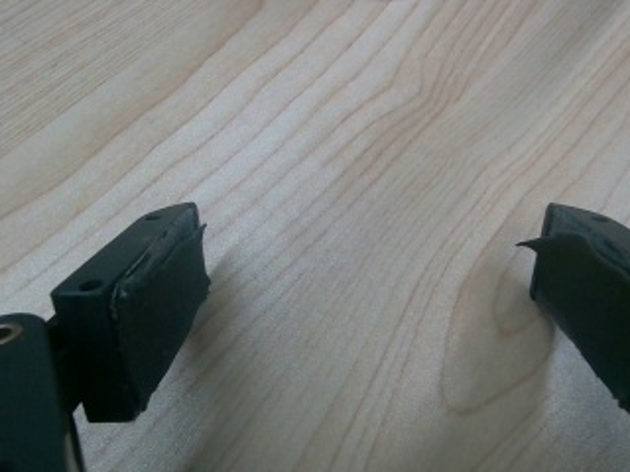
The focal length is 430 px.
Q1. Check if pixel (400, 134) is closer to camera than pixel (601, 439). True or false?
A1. false

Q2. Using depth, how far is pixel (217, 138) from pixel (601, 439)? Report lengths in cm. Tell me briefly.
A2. As the crow flies, pixel (217, 138) to pixel (601, 439) is 11.7 cm.

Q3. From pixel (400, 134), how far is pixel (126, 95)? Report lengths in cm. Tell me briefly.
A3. A string stretched from pixel (400, 134) to pixel (126, 95) would measure 8.1 cm.

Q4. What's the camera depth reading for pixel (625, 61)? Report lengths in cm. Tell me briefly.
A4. Relative to the camera, pixel (625, 61) sits at a depth of 12.8 cm.

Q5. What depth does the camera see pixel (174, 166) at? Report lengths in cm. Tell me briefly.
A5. Seen from the camera, pixel (174, 166) lies at a depth of 11.7 cm.

